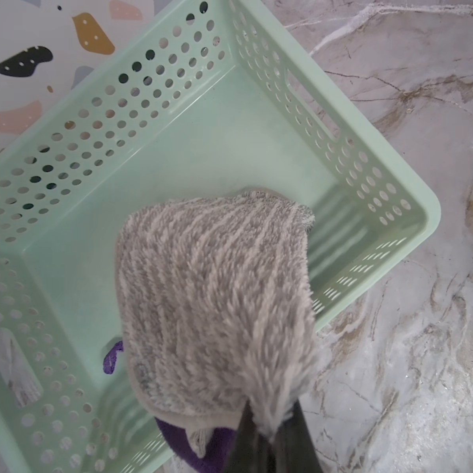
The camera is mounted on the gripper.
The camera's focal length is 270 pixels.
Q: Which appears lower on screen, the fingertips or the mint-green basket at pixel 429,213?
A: In the camera image, the fingertips appear lower than the mint-green basket at pixel 429,213.
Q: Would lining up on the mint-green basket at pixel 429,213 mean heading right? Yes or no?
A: Yes
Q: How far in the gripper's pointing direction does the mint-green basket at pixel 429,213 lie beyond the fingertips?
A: In the gripper's forward direction, the gap from the tips to the mint-green basket at pixel 429,213 measures 100 millimetres.
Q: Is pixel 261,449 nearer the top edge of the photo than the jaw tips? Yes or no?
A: No.
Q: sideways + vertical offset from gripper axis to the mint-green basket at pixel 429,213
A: The sideways and vertical offset from the gripper's axis to the mint-green basket at pixel 429,213 is 100 millimetres to the right and 26 millimetres up.
